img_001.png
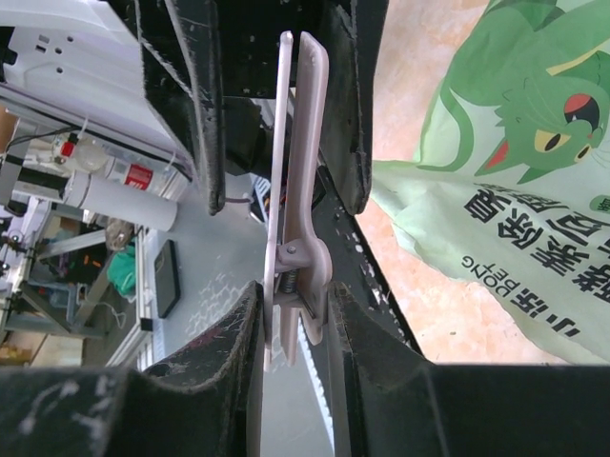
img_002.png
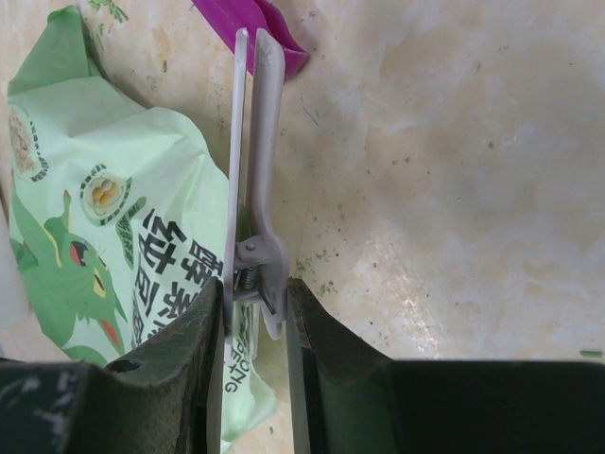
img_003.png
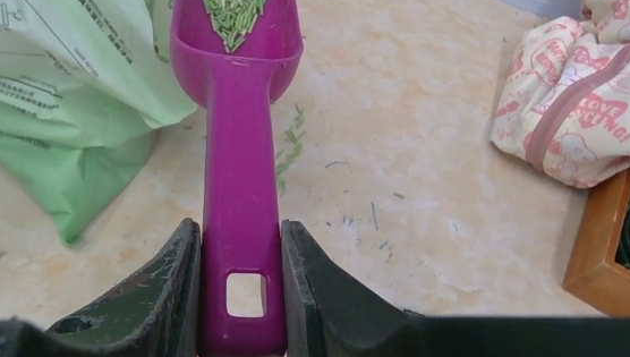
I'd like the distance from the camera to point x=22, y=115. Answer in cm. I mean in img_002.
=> 23.2 cm
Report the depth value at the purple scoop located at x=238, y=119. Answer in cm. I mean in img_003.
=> 16.3 cm
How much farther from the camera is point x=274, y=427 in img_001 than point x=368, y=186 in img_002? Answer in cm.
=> 29.0 cm
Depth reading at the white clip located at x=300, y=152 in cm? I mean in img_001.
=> 13.4 cm
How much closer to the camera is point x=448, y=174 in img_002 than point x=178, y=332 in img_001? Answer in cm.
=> 56.6 cm
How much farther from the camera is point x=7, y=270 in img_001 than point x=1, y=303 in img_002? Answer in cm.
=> 221.4 cm
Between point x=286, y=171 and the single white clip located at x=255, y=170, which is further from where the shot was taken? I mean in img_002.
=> point x=286, y=171
